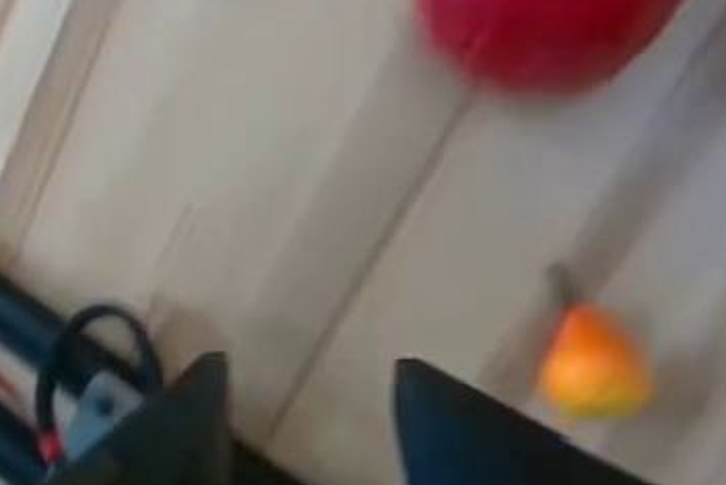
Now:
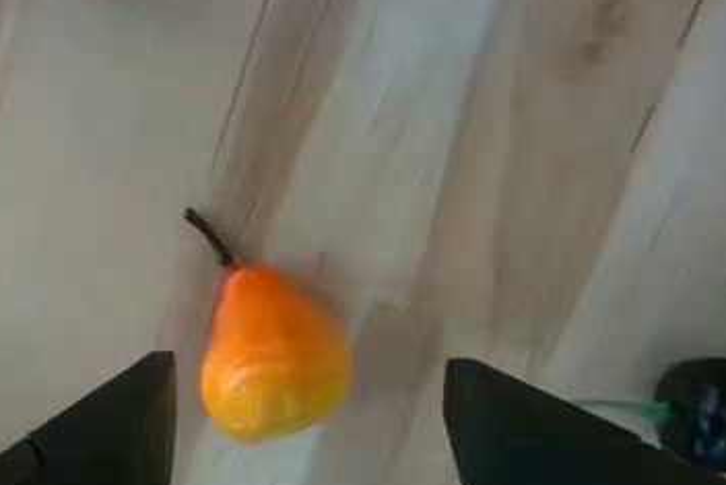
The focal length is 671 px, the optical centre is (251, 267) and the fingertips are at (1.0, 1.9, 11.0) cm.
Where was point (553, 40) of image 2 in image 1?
out of view
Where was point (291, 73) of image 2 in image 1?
[641, 195]
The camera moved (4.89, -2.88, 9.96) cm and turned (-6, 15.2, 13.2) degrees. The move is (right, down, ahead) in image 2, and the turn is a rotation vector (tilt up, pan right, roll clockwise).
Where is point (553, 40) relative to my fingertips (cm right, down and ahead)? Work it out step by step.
Same point in image 1: out of view, so can't triangulate
Depth ≈ 14.1 cm
Right of the camera = (x − centre x) × depth ÷ focal length = (553 − 251) × 14.1 ÷ 671 = 6.3 cm
Down from the camera = (y − centre y) × depth ÷ focal length = (40 − 267) × 14.1 ÷ 671 = -4.8 cm
Offset = (right, down, depth) − fingertips = (6.3, -4.8, 14.1) − (1.0, 1.9, 11.0) = (5.3, -6.7, 3.1) cm
Is that point where the fingertips would close? no
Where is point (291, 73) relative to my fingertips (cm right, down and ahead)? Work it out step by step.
Same point in image 1: (641, 195)
Lens distortion: small
Corrected for the turn = (641, 195) rotated by (6, -15.2, -13.2) degrees = (406, 73)
Disparity in x = 406 − 291 = 115 px
Pixels from centre = 406 − 251 = 155 px
Depth = (focal length × move right − pixels from centre × move ahead) ÷ disparity = (671 × 4.89 − 155 × 9.96) ÷ 115 = (3281.19 − 1543.8) ÷ 115 = 1737.39 ÷ 115 = 15.1 cm
Right of the camera = (x − centre x) × depth ÷ focal length = (291 − 251) × 15.1 ÷ 671 = 0.9 cm
Down from the camera = (y − centre y) × depth ÷ focal length = (73 − 267) × 15.1 ÷ 671 = -4.4 cm
Offset = (right, down, depth) − fingertips = (0.9, -4.4, 15.1) − (1.0, 1.9, 11.0) = (-0.1, -6.3, 4.1) cm
Is that point where the fingertips would close? no
